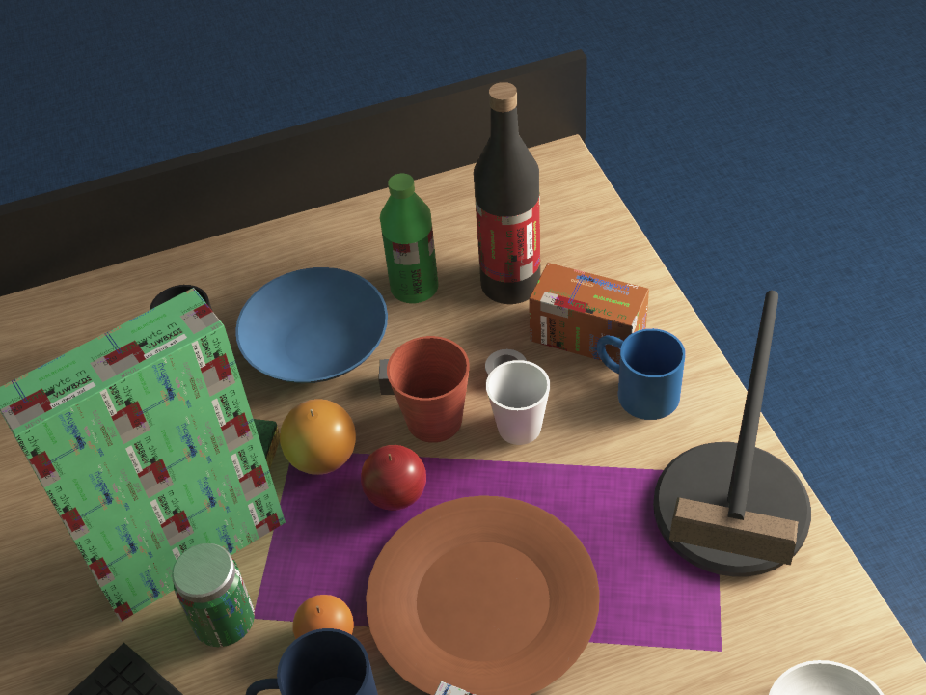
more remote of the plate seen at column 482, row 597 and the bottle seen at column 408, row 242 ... the bottle
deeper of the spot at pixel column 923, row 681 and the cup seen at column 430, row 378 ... the cup seen at column 430, row 378
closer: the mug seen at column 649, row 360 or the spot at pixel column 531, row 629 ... the spot at pixel column 531, row 629
